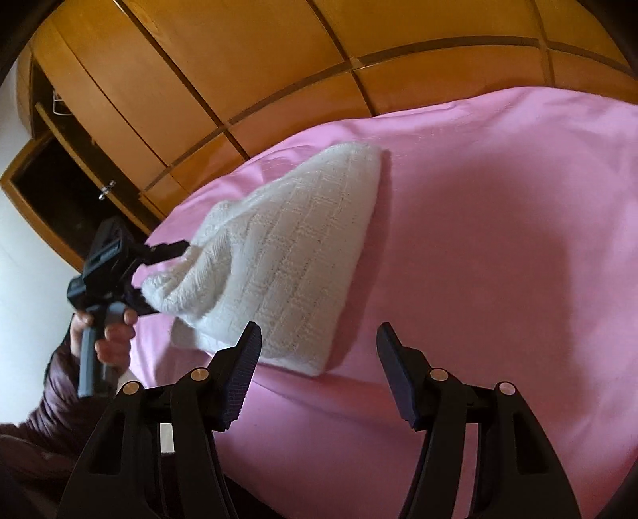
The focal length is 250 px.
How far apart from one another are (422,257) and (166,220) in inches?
32.08

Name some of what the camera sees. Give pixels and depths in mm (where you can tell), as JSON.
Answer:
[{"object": "wooden wardrobe", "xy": [239, 60]}, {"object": "dark padded sleeve", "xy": [48, 407]}, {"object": "sheet", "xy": [499, 240], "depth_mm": 177}]

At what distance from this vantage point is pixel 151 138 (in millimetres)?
615

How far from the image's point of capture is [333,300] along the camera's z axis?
8.26 inches

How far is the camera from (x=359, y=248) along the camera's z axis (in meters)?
0.235

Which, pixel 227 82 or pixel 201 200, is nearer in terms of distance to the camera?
pixel 227 82

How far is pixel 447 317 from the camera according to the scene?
169mm

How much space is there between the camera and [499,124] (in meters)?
0.234

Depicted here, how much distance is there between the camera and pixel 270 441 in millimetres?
174

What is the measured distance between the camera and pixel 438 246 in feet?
0.679

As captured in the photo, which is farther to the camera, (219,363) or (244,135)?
(244,135)

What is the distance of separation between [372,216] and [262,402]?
221 millimetres

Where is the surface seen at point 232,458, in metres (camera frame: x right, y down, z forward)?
(-0.085, 0.186, 0.175)

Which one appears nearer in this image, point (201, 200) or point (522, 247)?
point (522, 247)

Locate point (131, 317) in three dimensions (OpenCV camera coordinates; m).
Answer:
(-0.221, 0.059, 0.223)

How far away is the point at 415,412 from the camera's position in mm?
64

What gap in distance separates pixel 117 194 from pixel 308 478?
1680 mm

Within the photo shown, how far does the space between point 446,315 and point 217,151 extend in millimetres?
710
